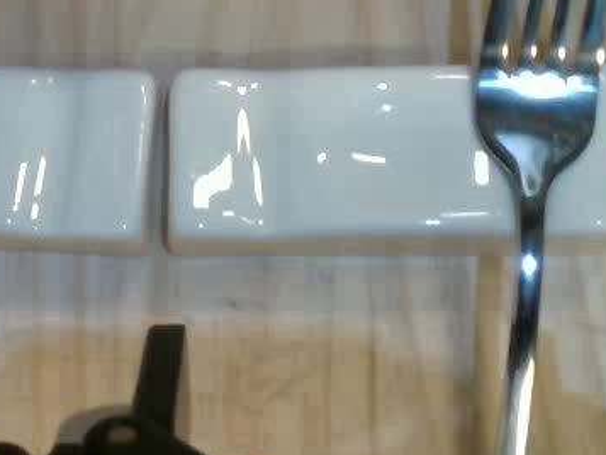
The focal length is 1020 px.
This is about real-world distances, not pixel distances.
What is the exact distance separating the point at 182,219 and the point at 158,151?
0.73 inches

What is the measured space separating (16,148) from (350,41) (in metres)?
0.09

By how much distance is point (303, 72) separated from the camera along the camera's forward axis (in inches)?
9.62

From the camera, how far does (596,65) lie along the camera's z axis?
23.9cm

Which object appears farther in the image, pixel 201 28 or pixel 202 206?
pixel 201 28

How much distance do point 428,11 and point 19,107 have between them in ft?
0.34

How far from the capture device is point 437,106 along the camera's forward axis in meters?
0.24

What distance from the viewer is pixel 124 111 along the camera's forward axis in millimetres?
239

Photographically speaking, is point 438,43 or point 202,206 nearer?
point 202,206

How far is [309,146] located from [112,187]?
0.154 ft

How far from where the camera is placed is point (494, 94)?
239 mm

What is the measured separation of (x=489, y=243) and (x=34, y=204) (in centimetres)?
10.7

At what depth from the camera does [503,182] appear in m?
0.24

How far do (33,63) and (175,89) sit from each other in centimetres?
4.3

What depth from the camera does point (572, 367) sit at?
0.836 feet

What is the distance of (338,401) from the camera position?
0.25m

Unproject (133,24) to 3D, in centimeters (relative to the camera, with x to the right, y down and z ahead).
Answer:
(-4.3, -5.2, 25.9)

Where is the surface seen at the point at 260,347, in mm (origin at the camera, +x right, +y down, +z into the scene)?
(-10, 29, 253)

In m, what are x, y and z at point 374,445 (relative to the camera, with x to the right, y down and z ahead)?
(0.017, 0.052, 0.252)

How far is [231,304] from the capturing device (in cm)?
25.3
